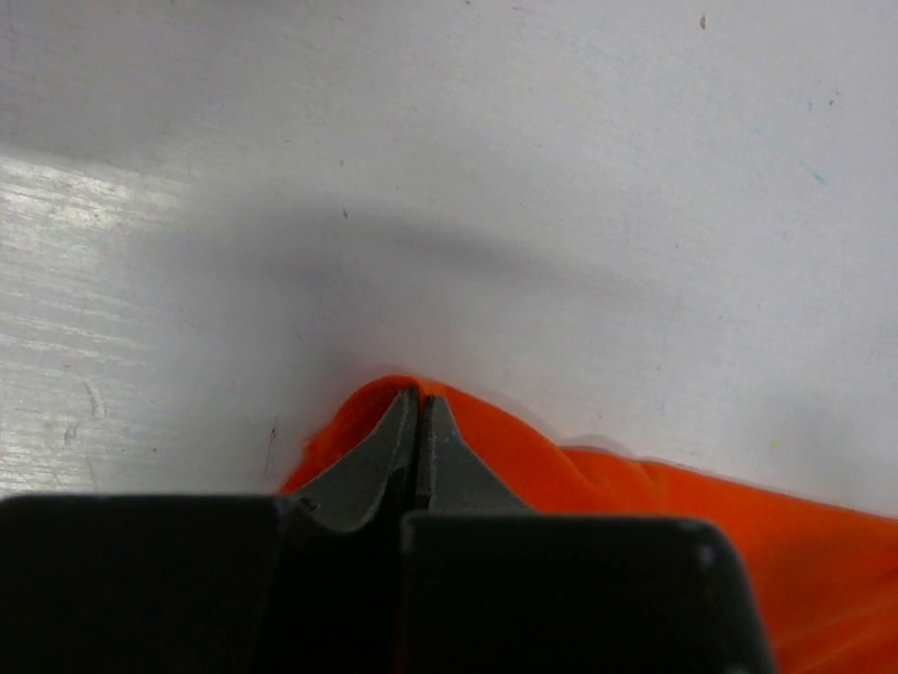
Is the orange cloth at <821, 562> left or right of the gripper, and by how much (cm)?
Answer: 19.6 centimeters to the right.
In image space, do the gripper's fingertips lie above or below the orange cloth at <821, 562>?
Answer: Above.
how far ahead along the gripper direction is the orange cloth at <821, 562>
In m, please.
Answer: 0.010 meters.
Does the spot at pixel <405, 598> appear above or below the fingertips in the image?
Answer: Below.
